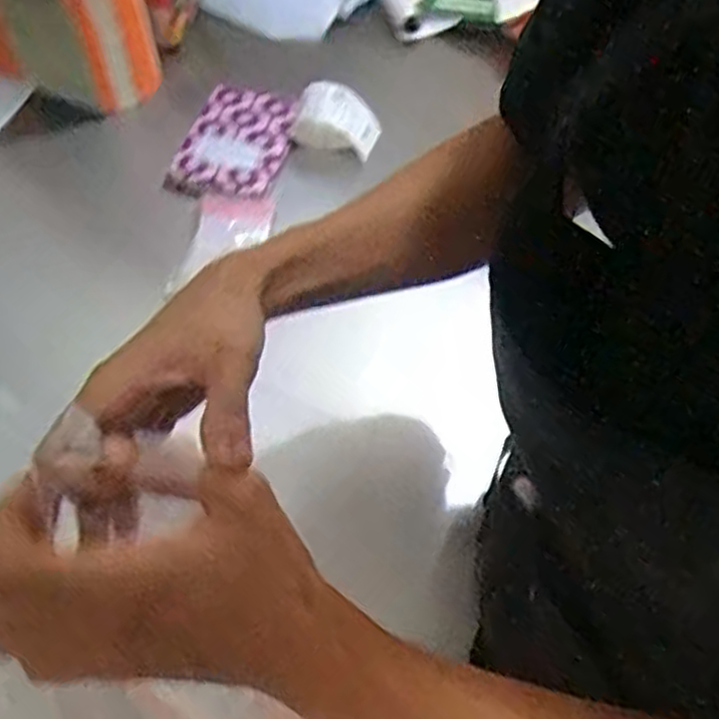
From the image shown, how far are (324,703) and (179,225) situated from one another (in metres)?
0.77

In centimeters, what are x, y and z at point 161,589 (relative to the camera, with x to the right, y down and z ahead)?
(-7.7, 9.0, 29.8)

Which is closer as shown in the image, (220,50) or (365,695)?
(365,695)

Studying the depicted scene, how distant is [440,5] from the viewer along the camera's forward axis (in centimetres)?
103.4

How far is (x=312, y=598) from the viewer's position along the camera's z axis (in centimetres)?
31.7

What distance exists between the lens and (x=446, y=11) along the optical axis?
40.71 inches

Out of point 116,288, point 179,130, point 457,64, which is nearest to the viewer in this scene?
point 116,288

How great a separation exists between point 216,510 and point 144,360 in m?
0.08

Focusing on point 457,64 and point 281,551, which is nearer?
point 281,551

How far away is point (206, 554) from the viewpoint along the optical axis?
30.6 cm

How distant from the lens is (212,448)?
32.5cm

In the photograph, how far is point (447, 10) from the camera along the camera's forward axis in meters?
1.03

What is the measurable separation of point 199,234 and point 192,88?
0.34 meters

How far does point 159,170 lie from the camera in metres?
0.98

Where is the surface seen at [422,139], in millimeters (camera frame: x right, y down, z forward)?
(101, -354, 1231)

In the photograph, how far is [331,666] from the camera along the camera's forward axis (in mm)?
317

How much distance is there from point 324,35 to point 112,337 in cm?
48.7

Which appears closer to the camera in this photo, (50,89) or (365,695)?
(365,695)

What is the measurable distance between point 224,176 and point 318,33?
0.33m

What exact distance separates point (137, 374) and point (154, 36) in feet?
2.32

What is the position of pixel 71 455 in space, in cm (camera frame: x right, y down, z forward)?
(-12.5, 4.2, 33.3)

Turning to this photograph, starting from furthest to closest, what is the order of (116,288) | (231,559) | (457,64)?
(457,64) → (116,288) → (231,559)

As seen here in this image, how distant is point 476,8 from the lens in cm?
104.2
